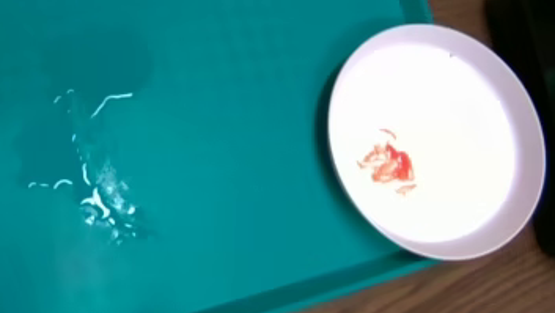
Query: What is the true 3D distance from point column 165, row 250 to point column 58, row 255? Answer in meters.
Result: 0.068 m
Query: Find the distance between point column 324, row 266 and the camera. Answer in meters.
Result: 0.375 m
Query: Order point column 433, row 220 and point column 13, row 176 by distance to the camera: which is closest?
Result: Point column 13, row 176
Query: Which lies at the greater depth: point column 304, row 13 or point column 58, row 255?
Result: Point column 304, row 13
